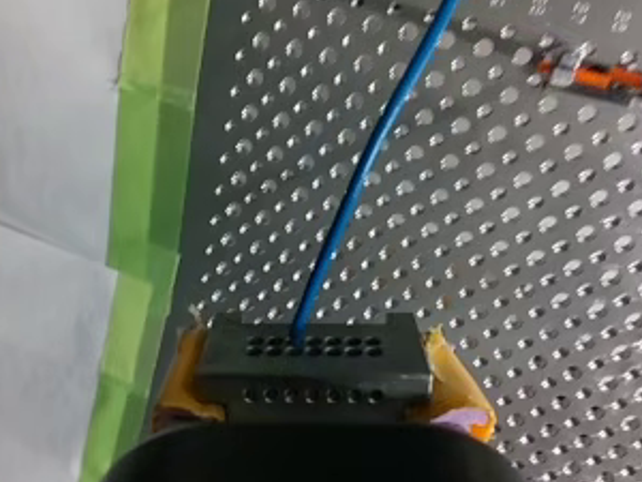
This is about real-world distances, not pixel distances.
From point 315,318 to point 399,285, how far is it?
5.9cm

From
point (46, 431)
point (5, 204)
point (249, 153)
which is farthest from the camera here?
point (46, 431)

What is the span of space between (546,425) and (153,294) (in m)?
0.265

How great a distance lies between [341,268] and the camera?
394mm

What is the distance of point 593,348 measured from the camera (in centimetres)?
37.0

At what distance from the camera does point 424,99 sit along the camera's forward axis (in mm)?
355

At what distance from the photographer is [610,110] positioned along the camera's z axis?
13.19 inches

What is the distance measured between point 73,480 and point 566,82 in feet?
1.472

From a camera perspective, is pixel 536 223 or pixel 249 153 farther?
pixel 249 153

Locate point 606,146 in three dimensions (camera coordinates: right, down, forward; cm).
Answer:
(14.7, -4.8, 34.0)

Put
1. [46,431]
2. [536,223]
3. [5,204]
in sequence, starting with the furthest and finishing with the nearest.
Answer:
[46,431] > [5,204] > [536,223]

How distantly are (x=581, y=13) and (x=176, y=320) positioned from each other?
11.80 inches

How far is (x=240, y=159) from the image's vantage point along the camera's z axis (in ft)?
1.281

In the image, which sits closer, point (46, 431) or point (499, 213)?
point (499, 213)

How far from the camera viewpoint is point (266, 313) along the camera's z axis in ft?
1.362

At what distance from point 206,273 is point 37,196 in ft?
0.424

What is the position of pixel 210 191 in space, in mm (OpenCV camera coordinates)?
(-69, -31, 401)

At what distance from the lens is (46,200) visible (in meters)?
0.433

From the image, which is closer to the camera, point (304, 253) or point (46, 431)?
point (304, 253)

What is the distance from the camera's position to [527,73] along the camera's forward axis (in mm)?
340

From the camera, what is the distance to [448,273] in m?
0.382

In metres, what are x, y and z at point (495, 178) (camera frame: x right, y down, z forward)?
(0.096, -0.034, 0.358)

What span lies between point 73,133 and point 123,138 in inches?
1.40
